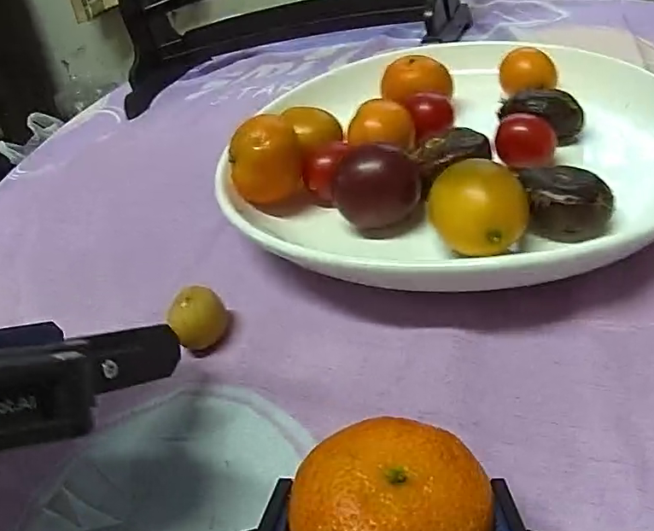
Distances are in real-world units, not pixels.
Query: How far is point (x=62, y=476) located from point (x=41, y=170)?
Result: 411 mm
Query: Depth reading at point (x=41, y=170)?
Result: 496 mm
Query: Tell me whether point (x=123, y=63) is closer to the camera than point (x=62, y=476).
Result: no
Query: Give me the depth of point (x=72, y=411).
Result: 113 mm
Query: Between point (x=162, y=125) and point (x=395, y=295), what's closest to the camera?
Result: point (x=395, y=295)
